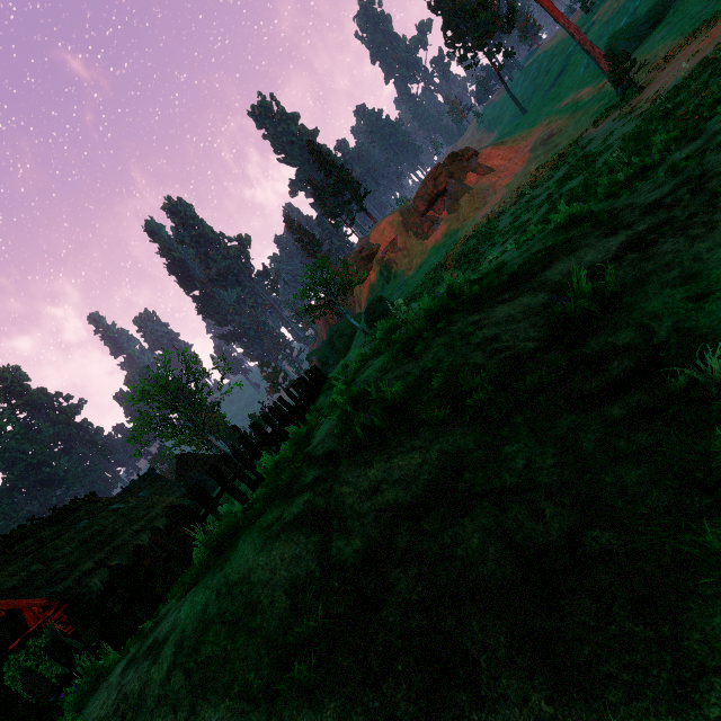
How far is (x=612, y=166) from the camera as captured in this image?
14.1m

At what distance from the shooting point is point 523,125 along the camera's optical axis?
2133 inches

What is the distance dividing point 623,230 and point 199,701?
7.28 meters

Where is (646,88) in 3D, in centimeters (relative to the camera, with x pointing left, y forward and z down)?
(-1890, 2386, -1801)

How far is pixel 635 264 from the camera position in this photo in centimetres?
429

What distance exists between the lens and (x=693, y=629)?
4.93ft

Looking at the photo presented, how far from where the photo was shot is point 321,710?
7.15 ft

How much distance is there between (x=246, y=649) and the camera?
9.02ft

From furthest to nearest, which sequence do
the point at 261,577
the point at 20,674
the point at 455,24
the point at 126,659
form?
the point at 455,24 → the point at 20,674 → the point at 126,659 → the point at 261,577

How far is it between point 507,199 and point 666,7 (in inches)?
912

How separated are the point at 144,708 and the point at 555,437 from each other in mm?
3952

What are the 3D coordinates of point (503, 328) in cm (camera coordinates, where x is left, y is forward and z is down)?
(-181, 457, -41)

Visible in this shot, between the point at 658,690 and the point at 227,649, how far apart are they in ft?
9.21

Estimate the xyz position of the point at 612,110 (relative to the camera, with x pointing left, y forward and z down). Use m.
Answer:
(-18.84, 26.97, -18.67)

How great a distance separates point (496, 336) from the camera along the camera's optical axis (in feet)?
14.7

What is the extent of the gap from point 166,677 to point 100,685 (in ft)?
9.02

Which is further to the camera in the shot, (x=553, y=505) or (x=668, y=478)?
(x=553, y=505)

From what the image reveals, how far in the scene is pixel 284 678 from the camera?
244 centimetres

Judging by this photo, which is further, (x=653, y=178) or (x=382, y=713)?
(x=653, y=178)

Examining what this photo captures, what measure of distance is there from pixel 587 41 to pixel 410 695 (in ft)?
134

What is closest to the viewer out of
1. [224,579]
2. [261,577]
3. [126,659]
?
[261,577]

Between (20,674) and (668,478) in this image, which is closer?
(668,478)

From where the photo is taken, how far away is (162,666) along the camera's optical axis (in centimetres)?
311
